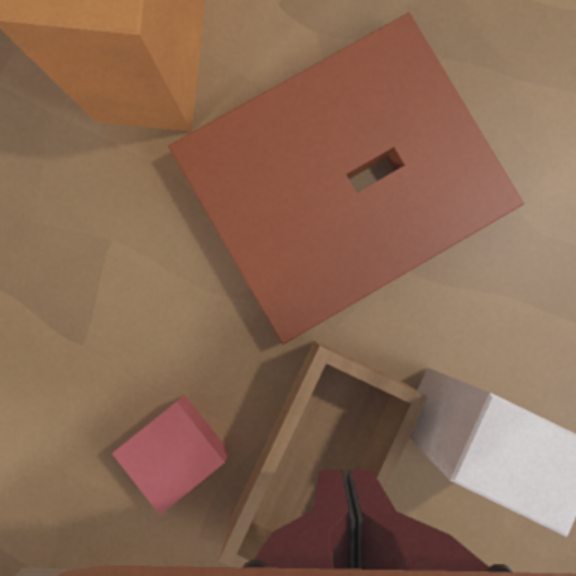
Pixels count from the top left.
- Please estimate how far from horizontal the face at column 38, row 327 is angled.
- 0 deg.
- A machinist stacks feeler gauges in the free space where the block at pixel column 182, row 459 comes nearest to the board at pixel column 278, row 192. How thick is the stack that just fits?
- 1.6 in.
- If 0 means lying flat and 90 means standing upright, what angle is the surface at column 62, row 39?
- 90 deg.
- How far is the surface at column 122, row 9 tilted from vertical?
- 90 deg.
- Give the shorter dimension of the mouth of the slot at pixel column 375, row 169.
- 0.3 in.
